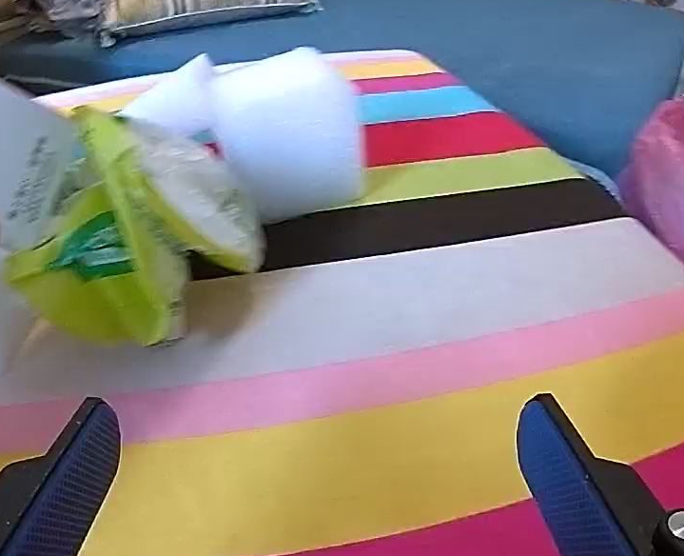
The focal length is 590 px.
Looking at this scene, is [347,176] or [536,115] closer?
[347,176]

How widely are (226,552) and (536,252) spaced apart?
0.183 meters

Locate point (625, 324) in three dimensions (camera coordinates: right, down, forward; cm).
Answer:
(11.2, 1.9, 21.3)

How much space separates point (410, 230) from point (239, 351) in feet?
0.348

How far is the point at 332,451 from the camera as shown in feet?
0.560

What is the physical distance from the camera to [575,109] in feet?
2.609

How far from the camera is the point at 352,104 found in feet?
0.874

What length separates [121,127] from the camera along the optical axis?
184 mm

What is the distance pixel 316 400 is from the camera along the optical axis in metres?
0.188

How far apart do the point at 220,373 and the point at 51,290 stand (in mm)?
65

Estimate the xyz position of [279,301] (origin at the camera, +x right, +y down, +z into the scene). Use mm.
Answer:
(-25, 9, 232)

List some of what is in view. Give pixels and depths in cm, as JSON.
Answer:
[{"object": "bed", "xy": [456, 43], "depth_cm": 110.4}, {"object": "green wrapper", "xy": [134, 242], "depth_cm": 17.7}, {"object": "striped table", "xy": [412, 359], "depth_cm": 20.3}]

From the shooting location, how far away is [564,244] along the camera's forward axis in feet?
0.853

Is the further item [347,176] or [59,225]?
[347,176]

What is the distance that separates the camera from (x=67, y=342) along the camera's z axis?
8.32 inches

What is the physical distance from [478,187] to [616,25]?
141.6cm

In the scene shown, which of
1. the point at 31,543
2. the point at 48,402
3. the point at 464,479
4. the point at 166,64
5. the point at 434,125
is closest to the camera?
the point at 31,543

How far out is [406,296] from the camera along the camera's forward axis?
9.16 inches
